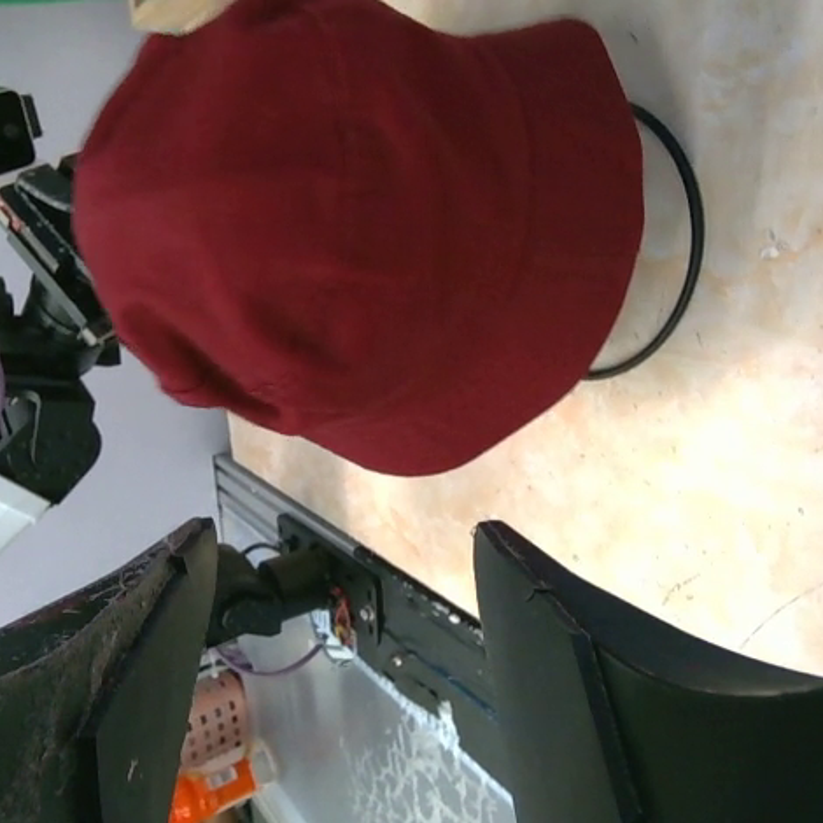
What's the approach distance from the fingertips to the hat at (349, 211)? Use cm. Reply in plain English.
Looking down the gripper's axis, the fingertips are behind the hat at (349, 211) by 9 cm.
Is the gripper's aim off the hat at (349, 211) by no more than 4 cm?
yes
